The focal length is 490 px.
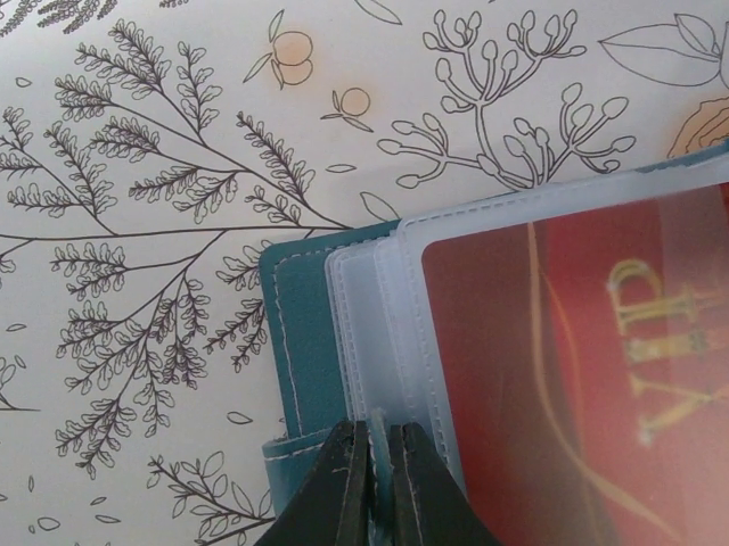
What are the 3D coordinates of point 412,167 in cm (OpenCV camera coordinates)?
(1.1, -2.4, 11.0)

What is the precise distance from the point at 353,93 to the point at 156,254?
0.059 m

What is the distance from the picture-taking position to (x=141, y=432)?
111 mm

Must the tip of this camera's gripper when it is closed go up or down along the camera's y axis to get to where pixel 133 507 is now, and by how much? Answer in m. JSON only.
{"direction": "down", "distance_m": 0.018}

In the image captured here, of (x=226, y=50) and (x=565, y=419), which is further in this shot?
(x=226, y=50)

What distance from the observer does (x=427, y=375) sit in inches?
3.63

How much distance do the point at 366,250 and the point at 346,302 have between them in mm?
11

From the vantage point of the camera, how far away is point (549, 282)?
8.6cm

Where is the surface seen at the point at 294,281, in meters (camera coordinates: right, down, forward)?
(-0.015, 0.002, 0.108)

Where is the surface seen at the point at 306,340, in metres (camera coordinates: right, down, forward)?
(-0.012, 0.014, 0.106)

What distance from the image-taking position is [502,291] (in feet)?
0.287

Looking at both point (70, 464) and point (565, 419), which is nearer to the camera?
point (565, 419)

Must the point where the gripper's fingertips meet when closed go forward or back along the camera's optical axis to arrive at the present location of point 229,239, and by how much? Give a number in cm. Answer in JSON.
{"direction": "forward", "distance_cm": 1.8}

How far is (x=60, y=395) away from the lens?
114mm

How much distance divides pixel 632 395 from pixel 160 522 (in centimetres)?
10.1

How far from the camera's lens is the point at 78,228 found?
117 mm

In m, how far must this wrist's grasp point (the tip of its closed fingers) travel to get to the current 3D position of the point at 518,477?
0.026

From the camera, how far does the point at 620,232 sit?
0.276 feet

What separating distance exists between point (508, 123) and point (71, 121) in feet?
0.342

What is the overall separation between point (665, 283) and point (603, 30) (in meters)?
0.062

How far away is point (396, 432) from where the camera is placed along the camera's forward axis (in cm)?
8.5

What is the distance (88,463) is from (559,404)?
0.102m

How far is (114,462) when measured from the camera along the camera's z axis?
111 mm

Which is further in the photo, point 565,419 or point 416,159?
point 416,159

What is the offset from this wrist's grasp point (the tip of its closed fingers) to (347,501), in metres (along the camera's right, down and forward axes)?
(-0.005, -0.005, -0.032)
